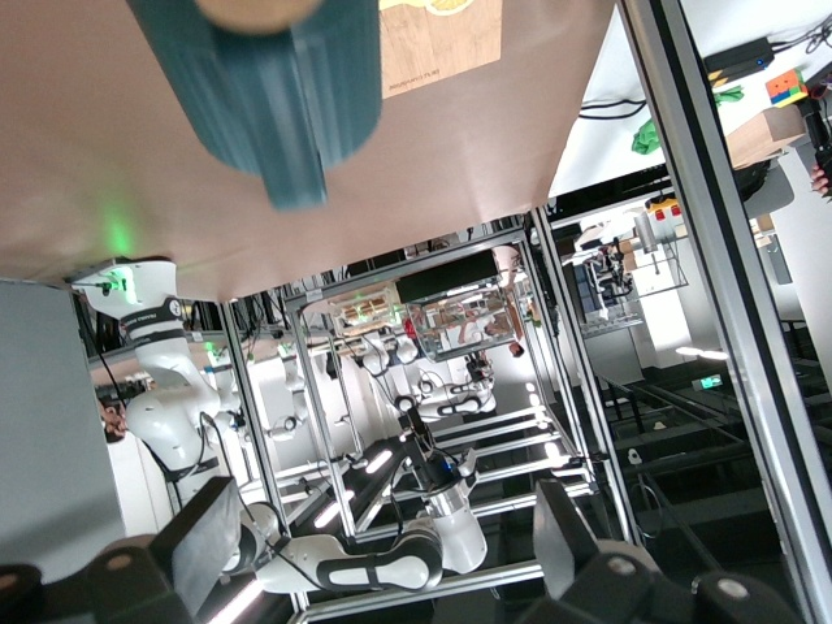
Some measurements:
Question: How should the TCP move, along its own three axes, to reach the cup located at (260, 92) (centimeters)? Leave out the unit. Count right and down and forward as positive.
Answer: -3.1, -12.3, -2.4

